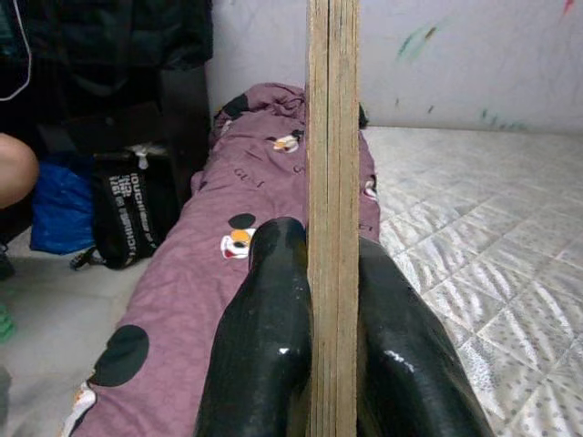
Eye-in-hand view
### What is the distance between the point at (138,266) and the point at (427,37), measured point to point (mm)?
roughly 1233 millimeters

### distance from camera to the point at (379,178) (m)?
It's 0.972 meters away.

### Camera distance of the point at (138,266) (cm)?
The depth is 127.8 centimeters.

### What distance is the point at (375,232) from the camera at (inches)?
It's 28.8 inches away.

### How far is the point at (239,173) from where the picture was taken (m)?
Approximately 0.922 meters.

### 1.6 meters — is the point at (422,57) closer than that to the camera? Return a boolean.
True

